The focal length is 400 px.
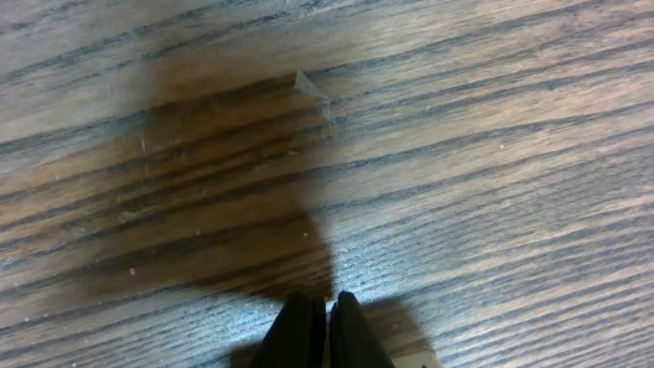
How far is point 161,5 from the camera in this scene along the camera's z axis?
77mm

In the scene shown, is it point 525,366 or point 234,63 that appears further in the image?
point 525,366

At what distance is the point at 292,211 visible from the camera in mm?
95

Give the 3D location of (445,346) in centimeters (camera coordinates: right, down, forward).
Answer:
(3.3, 4.6, 11.6)

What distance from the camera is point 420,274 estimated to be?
10.7cm

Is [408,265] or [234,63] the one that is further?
[408,265]

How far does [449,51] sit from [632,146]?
0.195ft

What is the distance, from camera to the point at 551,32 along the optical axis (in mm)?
94

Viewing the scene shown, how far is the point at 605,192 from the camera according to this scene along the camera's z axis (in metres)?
0.111

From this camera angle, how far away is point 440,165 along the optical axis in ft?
0.324

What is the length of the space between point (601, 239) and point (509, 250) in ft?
0.093

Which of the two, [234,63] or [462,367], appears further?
[462,367]

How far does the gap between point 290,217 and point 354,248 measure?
1.8cm

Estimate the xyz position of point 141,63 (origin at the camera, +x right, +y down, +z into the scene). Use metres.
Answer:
(-0.037, -0.024, 0.079)

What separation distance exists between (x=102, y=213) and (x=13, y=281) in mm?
26

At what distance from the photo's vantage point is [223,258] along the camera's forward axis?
0.312ft

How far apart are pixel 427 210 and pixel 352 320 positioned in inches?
1.46

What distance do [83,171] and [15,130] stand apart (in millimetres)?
15

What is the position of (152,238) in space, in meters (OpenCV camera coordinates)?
(-0.040, 0.012, 0.090)

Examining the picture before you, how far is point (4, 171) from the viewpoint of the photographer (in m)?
0.080

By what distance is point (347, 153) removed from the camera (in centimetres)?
9.3
